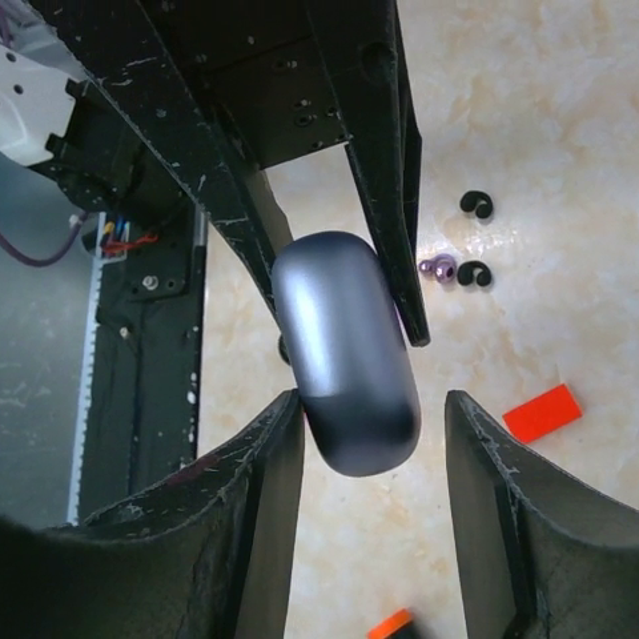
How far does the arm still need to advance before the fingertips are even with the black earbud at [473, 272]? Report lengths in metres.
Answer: ~0.248m
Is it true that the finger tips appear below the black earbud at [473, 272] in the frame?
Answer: yep
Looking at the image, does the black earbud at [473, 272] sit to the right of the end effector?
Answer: yep
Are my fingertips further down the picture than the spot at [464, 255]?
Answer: yep
